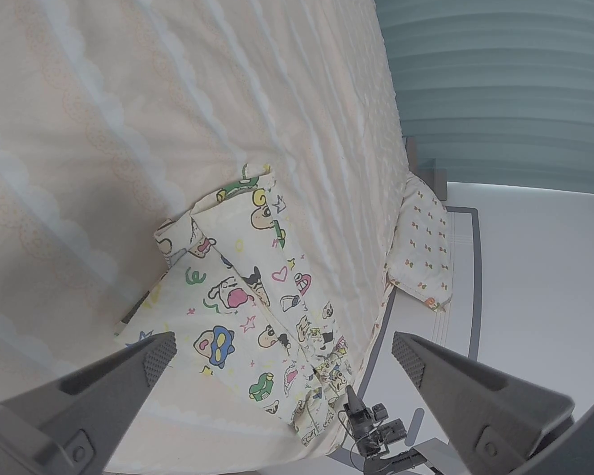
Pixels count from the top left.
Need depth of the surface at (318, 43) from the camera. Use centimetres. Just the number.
33.3
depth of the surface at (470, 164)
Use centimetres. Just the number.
138.9
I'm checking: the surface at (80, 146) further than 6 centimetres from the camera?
Yes
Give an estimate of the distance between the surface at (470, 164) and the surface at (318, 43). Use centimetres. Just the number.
160.7
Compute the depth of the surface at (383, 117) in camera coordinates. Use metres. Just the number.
0.738
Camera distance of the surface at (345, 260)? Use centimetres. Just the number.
50.5
